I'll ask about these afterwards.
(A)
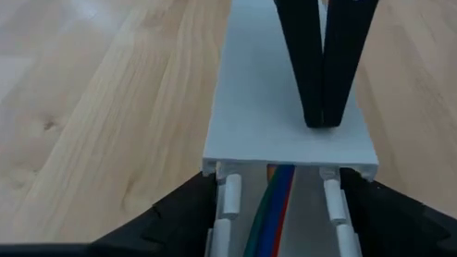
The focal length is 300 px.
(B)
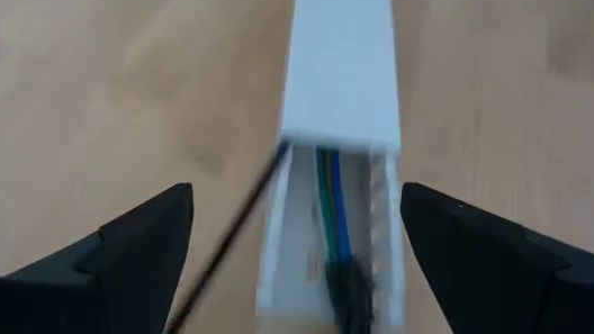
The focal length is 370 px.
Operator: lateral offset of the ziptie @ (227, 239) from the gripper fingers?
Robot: About 3.0 centimetres to the left, I think.
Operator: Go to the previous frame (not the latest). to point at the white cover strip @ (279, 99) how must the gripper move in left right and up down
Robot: I'd say 0.1 centimetres to the left and 2.9 centimetres up.
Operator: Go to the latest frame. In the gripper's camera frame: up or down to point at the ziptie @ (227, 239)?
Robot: Down.
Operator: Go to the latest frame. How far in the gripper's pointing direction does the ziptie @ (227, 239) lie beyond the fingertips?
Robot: That'd be 4.9 centimetres.
